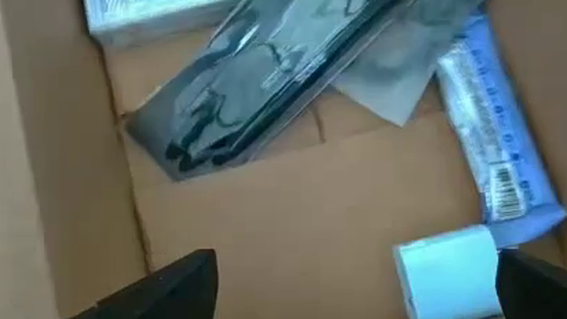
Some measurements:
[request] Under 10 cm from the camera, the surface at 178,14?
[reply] No
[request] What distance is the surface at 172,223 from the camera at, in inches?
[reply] 9.2 in, roughly.
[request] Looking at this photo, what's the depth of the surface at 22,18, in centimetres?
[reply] Depth: 18.2 cm.
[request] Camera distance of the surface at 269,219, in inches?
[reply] 9.0 in.
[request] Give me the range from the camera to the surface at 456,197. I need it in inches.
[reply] 8.7 in, roughly.
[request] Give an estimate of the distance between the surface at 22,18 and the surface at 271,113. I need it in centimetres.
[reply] About 11.0 cm, straight-line.
